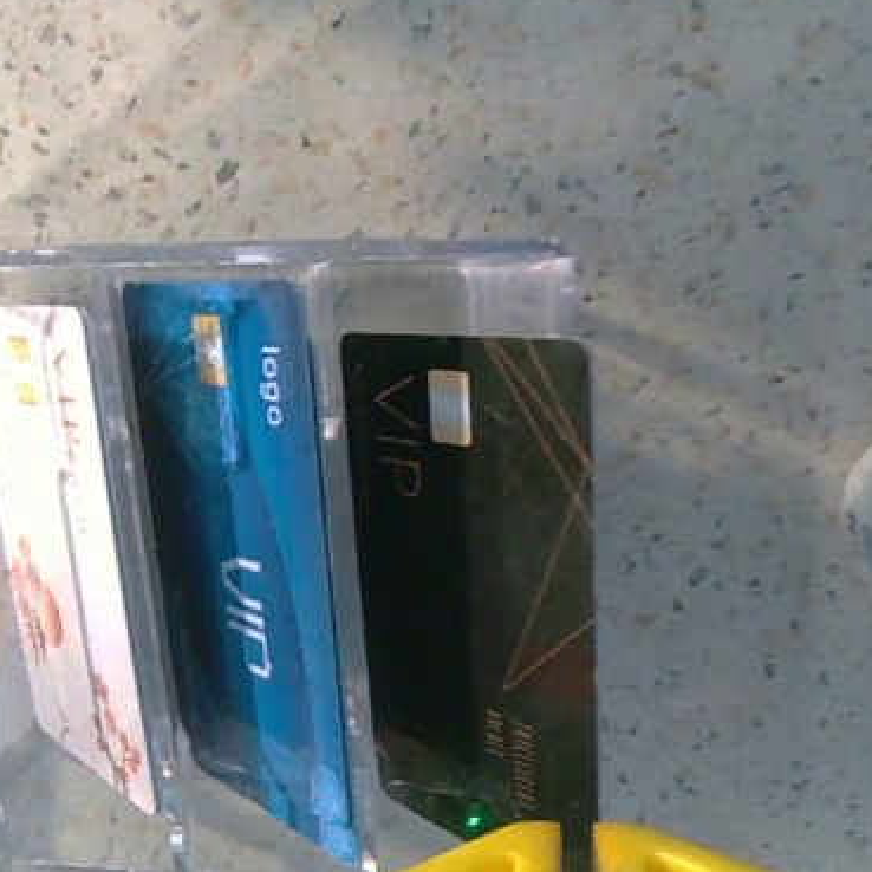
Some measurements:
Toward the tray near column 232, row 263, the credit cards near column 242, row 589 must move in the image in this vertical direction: up.
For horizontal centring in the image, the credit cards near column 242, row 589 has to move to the right.
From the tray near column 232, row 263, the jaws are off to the right as seen in the photo.
